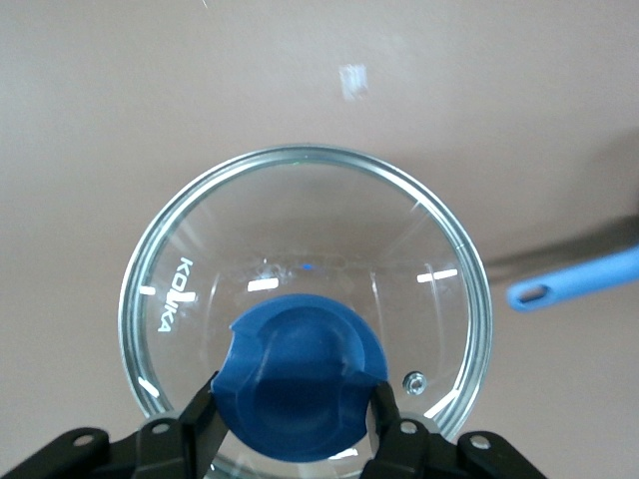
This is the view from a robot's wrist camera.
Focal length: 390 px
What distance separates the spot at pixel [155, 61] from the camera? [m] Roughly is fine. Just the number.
0.38
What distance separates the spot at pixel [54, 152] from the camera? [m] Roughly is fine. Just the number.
0.41
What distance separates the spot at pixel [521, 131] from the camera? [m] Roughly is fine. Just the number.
0.39
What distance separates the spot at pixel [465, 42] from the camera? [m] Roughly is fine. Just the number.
0.36
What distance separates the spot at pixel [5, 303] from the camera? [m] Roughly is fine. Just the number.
0.48
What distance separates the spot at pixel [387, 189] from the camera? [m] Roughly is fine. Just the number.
0.19
